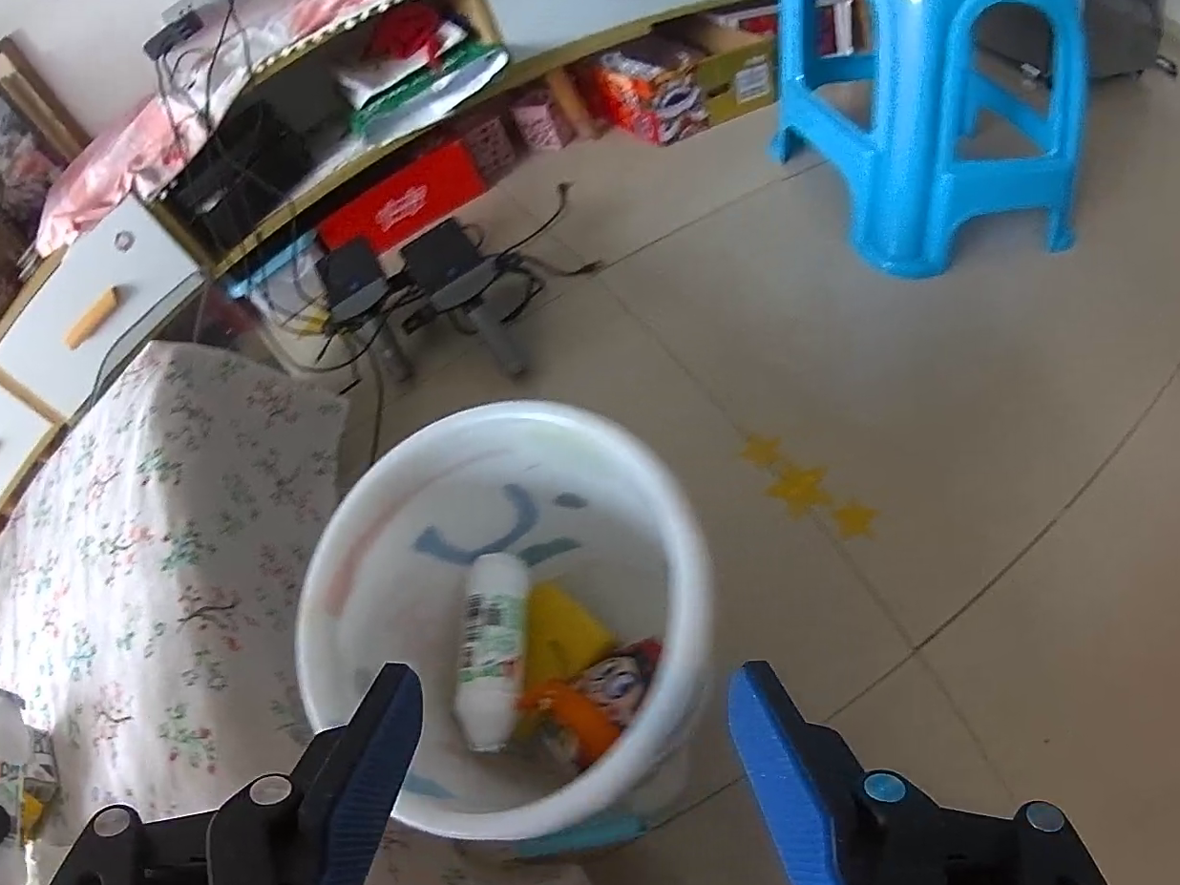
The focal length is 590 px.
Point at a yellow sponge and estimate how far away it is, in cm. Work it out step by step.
Position in the image: (565, 637)
Endpoints: (527, 635), (615, 639)
Apparent size = √((615 − 527)² + (639 − 635)²) = 88 px
Physical size ≈ 5.2 cm
Distance from the camera = focal length × physical size / apparent size = 590 × 5.2 / 88 = 34.9 cm
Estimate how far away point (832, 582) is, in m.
0.497
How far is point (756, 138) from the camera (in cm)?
79.4
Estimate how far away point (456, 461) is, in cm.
29.1
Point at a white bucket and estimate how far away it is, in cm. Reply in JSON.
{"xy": [544, 482], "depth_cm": 31.6}
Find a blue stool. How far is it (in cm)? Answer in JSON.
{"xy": [916, 219], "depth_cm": 55.0}
